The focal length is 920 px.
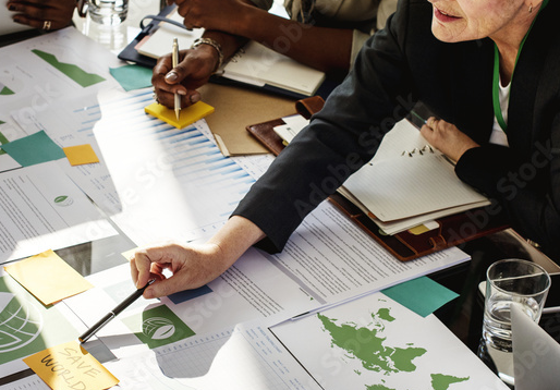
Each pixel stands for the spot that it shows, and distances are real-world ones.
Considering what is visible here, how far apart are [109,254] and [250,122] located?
0.56 meters

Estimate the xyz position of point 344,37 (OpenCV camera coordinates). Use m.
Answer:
(0.16, -0.38, 2.24)

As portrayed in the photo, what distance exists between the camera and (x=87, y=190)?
5.71ft

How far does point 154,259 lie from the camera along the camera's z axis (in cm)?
150

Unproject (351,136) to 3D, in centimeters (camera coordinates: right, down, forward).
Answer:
(14, -12, 184)

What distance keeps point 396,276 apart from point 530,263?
0.22 meters

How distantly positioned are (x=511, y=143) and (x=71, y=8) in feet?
3.60

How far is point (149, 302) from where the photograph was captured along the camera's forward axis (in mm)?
1499

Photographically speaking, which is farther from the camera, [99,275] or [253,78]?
[253,78]

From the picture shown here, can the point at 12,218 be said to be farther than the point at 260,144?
No

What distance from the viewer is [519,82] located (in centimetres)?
175

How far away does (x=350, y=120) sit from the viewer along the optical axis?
1857 mm

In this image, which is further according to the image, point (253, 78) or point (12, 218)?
point (253, 78)

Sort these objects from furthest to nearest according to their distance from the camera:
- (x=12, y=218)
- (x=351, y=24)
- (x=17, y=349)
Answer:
(x=351, y=24) → (x=12, y=218) → (x=17, y=349)

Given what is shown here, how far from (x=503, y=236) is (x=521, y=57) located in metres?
0.34

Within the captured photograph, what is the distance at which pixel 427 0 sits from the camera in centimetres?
177

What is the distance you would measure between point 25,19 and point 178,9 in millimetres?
371

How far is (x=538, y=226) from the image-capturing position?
1710 mm

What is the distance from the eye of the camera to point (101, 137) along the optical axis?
6.24 feet

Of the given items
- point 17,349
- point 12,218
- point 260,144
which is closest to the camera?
point 17,349

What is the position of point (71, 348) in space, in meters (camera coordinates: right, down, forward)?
(-0.32, 0.23, 1.37)

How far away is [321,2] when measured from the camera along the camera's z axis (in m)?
2.41

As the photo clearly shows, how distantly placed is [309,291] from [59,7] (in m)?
1.05
